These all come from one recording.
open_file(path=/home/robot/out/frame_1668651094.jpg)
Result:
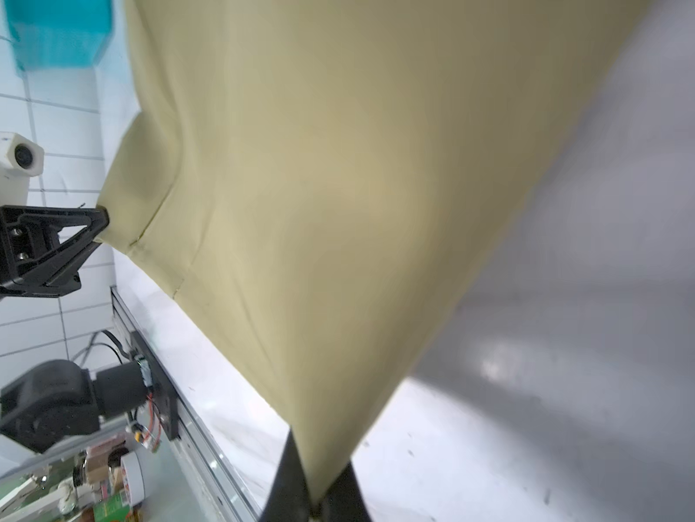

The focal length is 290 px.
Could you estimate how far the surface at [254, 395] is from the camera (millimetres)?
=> 206 mm
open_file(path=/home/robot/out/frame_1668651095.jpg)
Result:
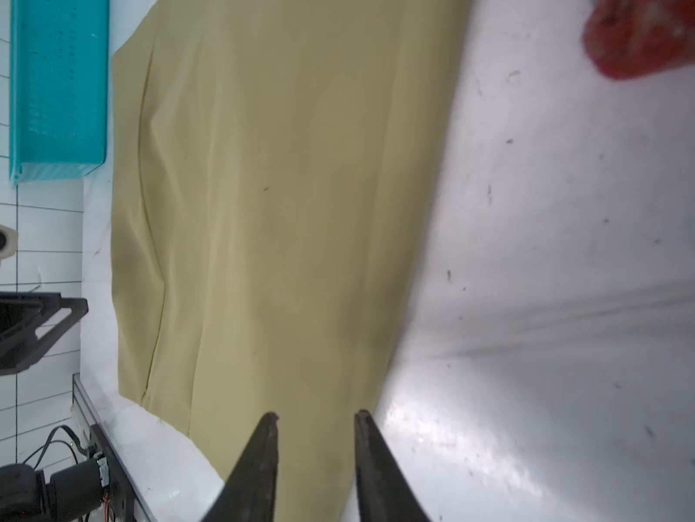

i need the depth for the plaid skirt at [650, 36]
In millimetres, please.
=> 88 mm
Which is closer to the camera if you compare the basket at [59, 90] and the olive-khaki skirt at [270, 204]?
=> The olive-khaki skirt
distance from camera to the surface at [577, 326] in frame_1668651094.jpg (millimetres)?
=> 84 mm
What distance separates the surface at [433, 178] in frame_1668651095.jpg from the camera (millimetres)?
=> 125 mm
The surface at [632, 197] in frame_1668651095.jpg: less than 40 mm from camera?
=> No
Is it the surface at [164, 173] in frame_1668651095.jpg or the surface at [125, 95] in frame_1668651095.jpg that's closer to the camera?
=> The surface at [164, 173] in frame_1668651095.jpg
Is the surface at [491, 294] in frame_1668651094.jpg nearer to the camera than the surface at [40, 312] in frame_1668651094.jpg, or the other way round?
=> The surface at [491, 294] in frame_1668651094.jpg
